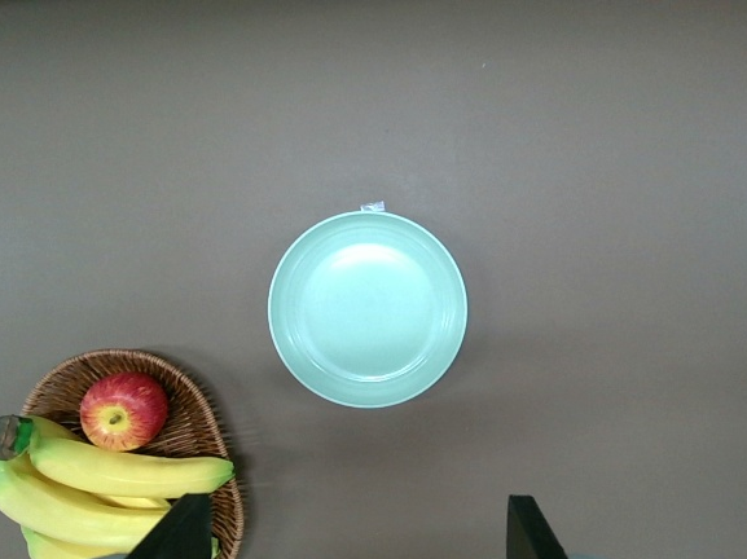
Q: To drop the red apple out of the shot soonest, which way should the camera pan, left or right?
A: right
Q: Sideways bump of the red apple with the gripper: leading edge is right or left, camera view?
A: left
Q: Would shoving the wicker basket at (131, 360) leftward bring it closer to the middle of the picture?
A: no
